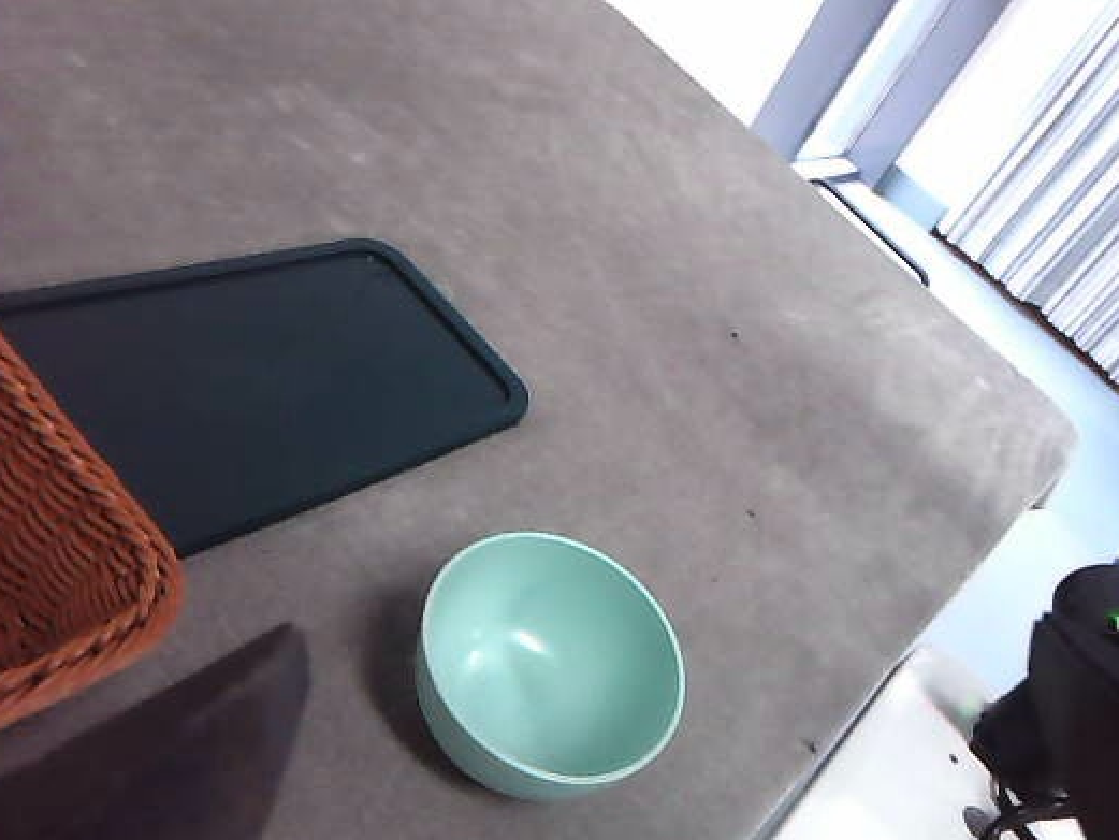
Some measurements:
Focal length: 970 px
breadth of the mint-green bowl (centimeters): 12.1
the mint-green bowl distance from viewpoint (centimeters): 46.5
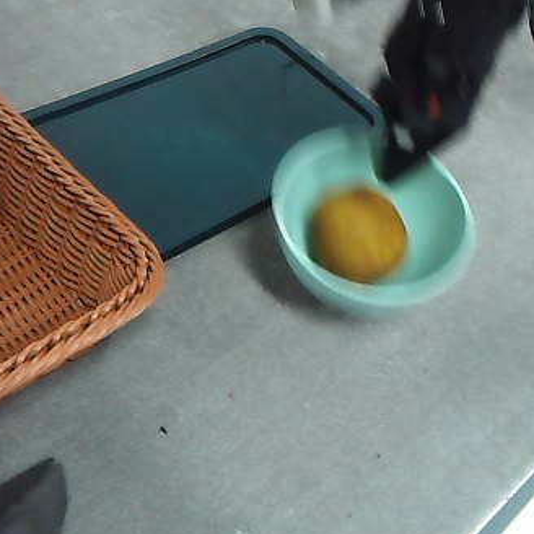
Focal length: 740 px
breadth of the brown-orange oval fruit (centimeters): 6.1
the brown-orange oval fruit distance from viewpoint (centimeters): 45.7
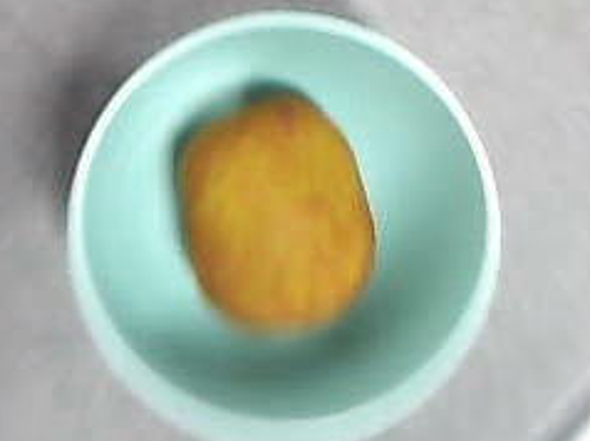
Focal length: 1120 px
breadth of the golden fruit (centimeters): 5.4
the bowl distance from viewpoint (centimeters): 32.7
